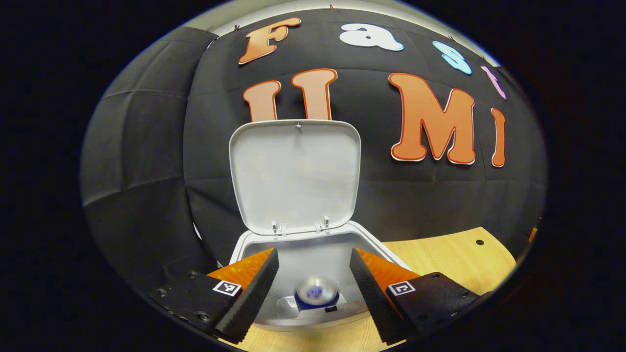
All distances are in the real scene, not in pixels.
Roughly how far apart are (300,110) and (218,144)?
33.6 centimetres

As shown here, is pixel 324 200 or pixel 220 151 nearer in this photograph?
pixel 324 200

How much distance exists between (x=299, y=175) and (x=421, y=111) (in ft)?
1.384

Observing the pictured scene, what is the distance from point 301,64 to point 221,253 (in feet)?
3.278

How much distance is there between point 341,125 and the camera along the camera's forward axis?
22.8 centimetres

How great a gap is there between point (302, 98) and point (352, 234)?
1.412ft

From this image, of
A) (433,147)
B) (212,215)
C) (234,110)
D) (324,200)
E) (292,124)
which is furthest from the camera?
(212,215)

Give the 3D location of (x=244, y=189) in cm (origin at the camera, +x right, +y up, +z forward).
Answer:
(-11.1, -2.4, 23.5)

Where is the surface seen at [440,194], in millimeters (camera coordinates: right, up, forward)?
(451, -70, 412)

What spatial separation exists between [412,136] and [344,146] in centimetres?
28.5

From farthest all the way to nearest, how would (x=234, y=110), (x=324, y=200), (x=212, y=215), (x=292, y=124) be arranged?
1. (x=212, y=215)
2. (x=234, y=110)
3. (x=324, y=200)
4. (x=292, y=124)

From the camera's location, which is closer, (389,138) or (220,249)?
(389,138)

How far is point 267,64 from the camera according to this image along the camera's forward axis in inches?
15.36

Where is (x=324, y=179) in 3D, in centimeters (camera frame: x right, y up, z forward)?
(1.9, -0.4, 26.0)

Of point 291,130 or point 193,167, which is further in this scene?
point 193,167

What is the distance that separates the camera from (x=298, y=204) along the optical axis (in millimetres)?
267

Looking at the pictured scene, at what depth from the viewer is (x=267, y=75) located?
40.4 cm

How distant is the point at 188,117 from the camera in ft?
1.537

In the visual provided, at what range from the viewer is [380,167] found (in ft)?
1.420

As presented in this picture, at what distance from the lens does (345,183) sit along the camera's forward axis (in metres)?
0.273

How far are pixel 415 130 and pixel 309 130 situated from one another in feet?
1.146

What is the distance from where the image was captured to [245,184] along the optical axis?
233 millimetres

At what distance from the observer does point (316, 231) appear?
28.3 centimetres
